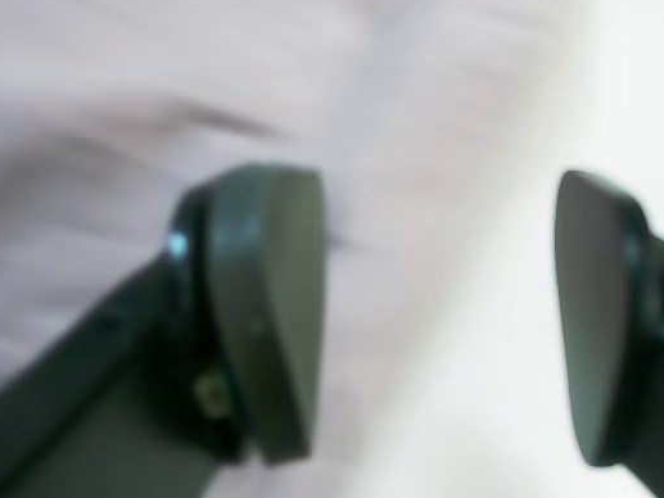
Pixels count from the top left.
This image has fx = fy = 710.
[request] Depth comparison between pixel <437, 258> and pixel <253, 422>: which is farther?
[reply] pixel <437, 258>
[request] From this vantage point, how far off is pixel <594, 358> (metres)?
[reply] 0.093 m
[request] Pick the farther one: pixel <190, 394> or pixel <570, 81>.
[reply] pixel <570, 81>
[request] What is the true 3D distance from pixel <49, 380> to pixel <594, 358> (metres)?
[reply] 0.067 m
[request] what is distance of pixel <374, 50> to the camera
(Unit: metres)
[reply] 0.201 m
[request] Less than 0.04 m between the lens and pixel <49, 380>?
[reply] nope
